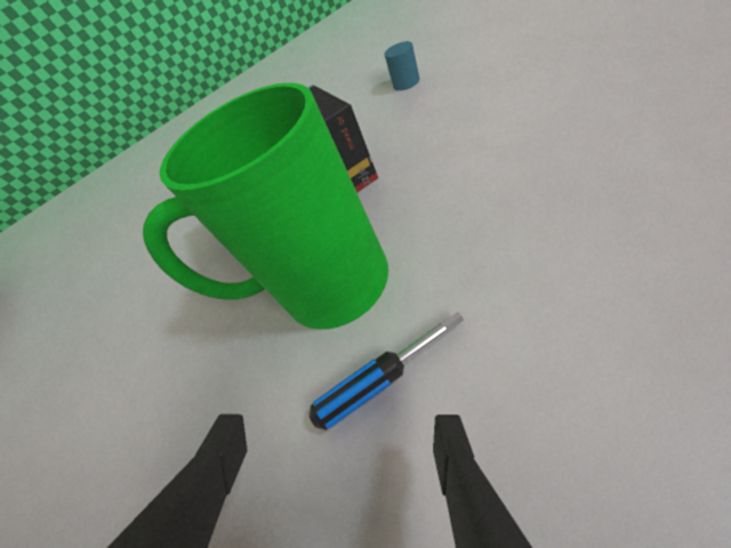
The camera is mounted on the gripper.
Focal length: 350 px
[INFO] the mug seen at (272, 208) camera range: 135 mm.
[INFO] the cylinder seen at (402, 65) or the spot at pixel (260, 472) farther away: The cylinder seen at (402, 65).
[INFO] the spot at pixel (187, 351) distance from lens: 230 mm.
[INFO] distant one of the spot at pixel (327, 337), the screwdriver seen at (371, 379): The spot at pixel (327, 337).
[INFO] the spot at pixel (418, 500) depth value: 140 mm.
[INFO] the spot at pixel (88, 372) observed depth: 249 mm.
